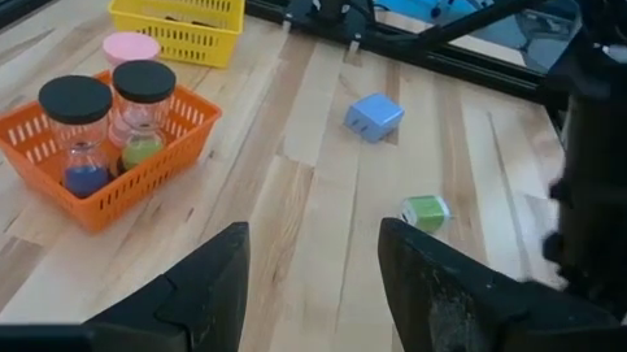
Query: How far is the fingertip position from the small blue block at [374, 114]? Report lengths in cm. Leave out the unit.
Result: 38.8
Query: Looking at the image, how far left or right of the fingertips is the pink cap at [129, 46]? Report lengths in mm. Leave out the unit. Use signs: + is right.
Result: -134
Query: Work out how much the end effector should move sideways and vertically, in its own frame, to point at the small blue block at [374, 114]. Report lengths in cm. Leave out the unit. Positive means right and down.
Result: [9.5, 5.3]
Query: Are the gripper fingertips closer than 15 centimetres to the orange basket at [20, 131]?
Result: No
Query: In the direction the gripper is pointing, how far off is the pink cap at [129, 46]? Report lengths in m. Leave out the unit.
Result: 0.258
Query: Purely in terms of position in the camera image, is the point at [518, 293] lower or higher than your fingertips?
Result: Lower
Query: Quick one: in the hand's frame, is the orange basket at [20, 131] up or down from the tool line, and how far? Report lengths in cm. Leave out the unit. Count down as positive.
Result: 3.1
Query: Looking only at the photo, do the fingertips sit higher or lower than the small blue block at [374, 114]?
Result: Lower
